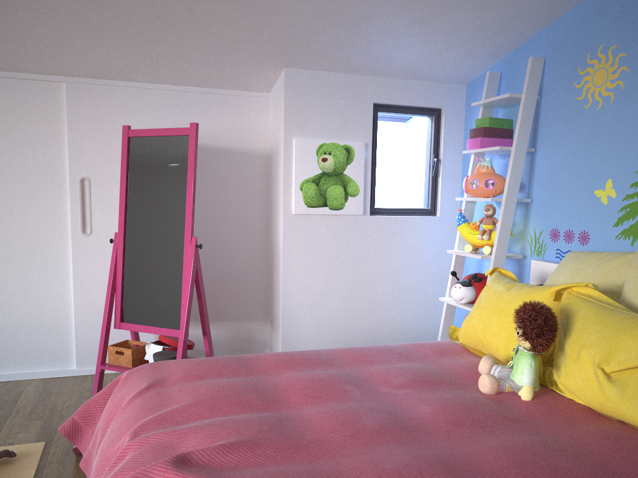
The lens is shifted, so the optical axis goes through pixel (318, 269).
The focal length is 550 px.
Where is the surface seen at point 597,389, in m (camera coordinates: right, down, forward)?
(0.84, 0.36, 1.65)

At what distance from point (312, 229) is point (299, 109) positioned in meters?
0.71

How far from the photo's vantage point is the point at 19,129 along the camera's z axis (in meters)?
3.12

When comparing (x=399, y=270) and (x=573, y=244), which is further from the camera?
(x=399, y=270)

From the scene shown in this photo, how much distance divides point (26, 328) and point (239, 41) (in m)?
2.06

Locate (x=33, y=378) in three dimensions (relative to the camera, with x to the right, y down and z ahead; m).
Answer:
(-1.70, 0.65, 3.28)

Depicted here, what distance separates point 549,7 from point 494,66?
0.61 m

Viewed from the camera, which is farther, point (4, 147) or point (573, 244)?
point (4, 147)

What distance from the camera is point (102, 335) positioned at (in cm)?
306

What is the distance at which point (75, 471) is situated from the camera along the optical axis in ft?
7.24

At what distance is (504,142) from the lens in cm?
310

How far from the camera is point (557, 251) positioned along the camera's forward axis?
282cm

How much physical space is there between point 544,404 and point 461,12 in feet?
6.29

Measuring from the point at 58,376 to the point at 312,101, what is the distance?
7.34ft

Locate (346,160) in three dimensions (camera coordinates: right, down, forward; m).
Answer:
(0.17, -0.66, 3.34)

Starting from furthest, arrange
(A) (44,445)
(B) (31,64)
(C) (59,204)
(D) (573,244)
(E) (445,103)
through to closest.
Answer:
(E) (445,103), (C) (59,204), (B) (31,64), (D) (573,244), (A) (44,445)

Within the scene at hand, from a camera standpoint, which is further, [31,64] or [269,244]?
[269,244]

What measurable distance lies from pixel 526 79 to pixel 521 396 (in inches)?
71.2

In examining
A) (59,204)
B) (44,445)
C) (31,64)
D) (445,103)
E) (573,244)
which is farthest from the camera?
(445,103)

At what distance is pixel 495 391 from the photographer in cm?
183

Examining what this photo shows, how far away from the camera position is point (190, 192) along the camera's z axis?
2902 mm

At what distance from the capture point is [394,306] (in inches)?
141

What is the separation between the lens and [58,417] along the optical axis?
107 inches
